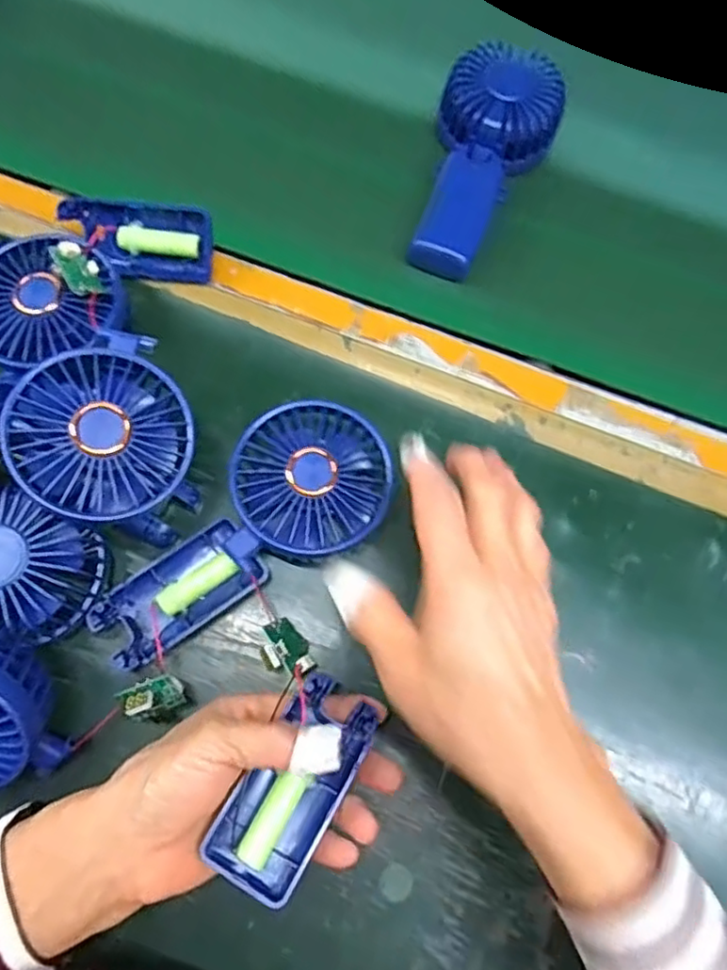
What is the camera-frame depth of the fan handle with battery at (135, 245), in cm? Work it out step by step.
Edges: (57, 218), (212, 231)
Actual span across the line of sight ≈ 9.8 cm
Apparent span = √((212 - 57)² + (231 - 218)²) = 156 px
Focal length ≈ 630 px
Distance = focal length × actual span / apparent span = 630 × 9.8 / 156 = 39.6 cm
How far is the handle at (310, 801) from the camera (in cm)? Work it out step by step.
Edges: (337, 685), (224, 879)
Actual span across the line of sight ≈ 10.5 cm
Apparent span = √((337 - 224)² + (879 - 685)²) = 225 px
Distance = focal length × actual span / apparent span = 630 × 10.5 / 225 = 29.4 cm
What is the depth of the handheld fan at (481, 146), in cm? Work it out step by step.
Edges: (519, 47), (442, 278)
Actual span across the line of sight ≈ 16.7 cm
Apparent span = √((519 - 442)² + (278 - 47)²) = 243 px
Distance = focal length × actual span / apparent span = 630 × 16.7 / 243 = 43.3 cm
